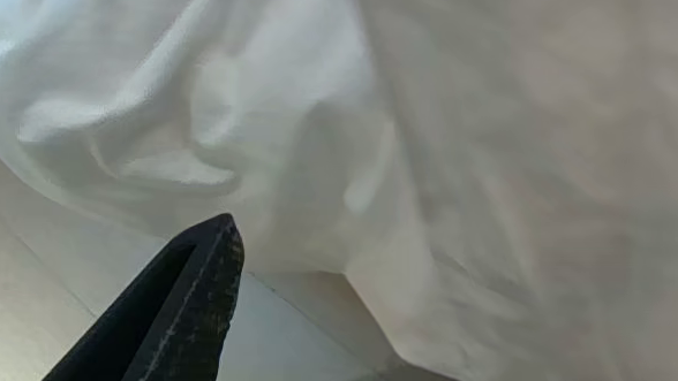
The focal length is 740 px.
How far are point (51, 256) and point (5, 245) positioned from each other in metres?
0.13

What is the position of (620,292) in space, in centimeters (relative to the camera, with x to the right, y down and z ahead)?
(12.4, 4.5, 30.5)

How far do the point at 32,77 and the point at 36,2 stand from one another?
0.169 ft

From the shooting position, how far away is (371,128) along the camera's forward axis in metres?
0.39

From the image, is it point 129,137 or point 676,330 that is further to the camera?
point 129,137

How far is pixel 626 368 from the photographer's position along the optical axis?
319 millimetres

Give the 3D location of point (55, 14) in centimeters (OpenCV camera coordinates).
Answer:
(-17.3, -10.9, 51.3)

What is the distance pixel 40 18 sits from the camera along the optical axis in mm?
515

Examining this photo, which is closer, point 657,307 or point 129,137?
point 657,307

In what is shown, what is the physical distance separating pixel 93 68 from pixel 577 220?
0.34m

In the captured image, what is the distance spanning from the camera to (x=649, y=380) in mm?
315

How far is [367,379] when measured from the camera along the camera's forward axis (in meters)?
1.02

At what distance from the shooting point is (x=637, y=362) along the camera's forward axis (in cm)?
31.5

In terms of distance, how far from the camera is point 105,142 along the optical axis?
19.97 inches

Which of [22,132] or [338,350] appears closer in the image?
[22,132]

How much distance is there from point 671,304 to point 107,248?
3.916ft

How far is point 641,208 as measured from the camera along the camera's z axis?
11.13 inches

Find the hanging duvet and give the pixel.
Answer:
(560, 134)
